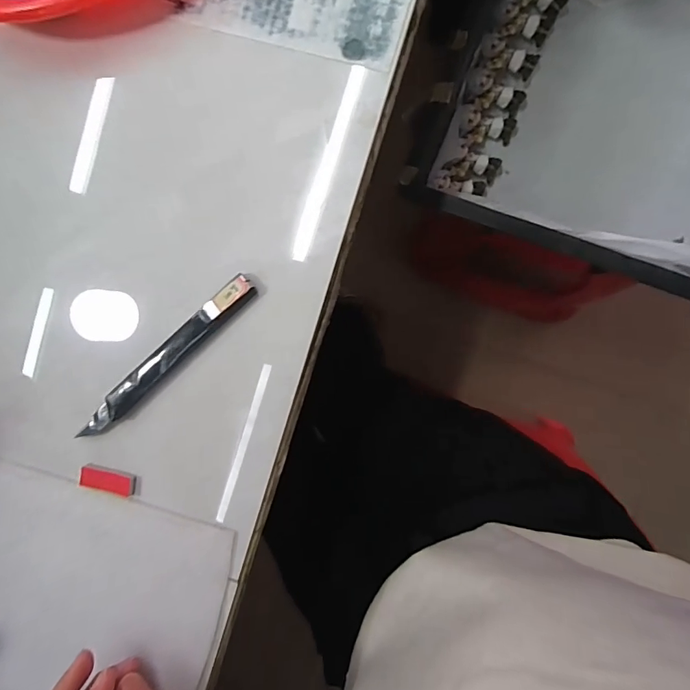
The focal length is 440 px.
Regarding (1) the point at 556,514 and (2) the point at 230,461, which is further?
(1) the point at 556,514

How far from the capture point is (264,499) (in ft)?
0.91

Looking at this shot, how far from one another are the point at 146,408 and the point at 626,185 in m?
0.53

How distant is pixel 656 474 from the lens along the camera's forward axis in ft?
2.85

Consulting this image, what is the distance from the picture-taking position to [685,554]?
0.84 m

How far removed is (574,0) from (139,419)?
588 millimetres

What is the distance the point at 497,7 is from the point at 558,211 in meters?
0.22

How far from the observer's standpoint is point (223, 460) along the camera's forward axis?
10.90 inches

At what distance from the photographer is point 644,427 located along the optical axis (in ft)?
2.87

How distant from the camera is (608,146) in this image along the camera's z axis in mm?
488

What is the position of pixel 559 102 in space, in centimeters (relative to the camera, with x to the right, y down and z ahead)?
(23.6, -26.7, 48.6)

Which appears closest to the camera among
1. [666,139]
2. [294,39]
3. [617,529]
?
[294,39]

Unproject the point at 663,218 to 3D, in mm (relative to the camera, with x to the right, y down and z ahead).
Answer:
(341, -136, 473)

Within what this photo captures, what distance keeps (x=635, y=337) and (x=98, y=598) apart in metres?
0.92

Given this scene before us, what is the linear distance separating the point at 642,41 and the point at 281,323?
49.4 cm

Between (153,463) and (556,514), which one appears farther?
(556,514)

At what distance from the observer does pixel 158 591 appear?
0.28 metres

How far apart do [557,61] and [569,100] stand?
41mm

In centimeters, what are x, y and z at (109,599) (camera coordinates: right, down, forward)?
(-15.2, 16.4, 28.5)

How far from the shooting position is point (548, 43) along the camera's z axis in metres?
0.47

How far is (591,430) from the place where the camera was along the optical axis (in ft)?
3.04

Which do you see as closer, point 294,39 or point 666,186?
point 294,39

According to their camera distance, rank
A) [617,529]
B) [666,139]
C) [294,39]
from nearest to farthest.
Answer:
[294,39], [617,529], [666,139]
